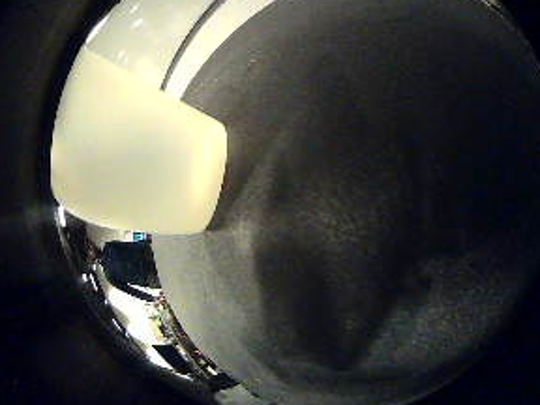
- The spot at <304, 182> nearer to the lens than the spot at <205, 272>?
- yep
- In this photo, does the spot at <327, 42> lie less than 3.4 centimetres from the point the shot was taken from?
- nope
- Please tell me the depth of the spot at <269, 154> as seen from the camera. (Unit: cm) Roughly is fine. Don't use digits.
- seven centimetres
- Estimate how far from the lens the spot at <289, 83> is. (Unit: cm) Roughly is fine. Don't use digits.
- seven centimetres
